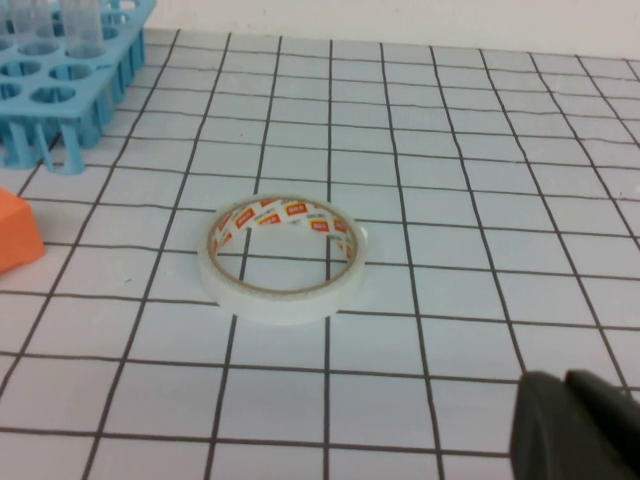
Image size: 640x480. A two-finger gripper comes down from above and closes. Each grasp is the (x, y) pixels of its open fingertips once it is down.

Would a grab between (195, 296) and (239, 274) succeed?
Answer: Yes

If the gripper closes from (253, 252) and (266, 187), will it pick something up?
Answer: Yes

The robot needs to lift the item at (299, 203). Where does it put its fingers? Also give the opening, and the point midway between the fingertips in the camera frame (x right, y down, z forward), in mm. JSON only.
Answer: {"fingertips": [[181, 254], [239, 257]], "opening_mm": 32, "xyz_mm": [-56, 5, 336]}

